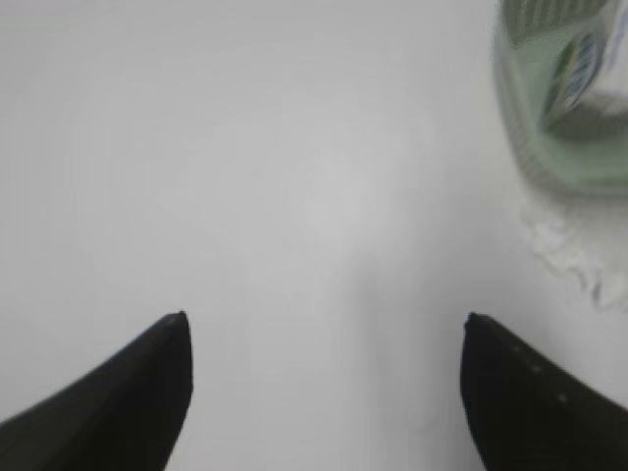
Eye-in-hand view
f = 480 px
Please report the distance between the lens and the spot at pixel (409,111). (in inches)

roughly 15.1in

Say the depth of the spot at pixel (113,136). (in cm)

roughly 43.0cm

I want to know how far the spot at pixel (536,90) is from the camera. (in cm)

roughly 35.8cm

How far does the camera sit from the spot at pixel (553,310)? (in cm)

roughly 35.1cm

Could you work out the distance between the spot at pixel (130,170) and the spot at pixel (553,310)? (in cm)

roughly 36.0cm

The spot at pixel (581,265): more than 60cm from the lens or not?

nope

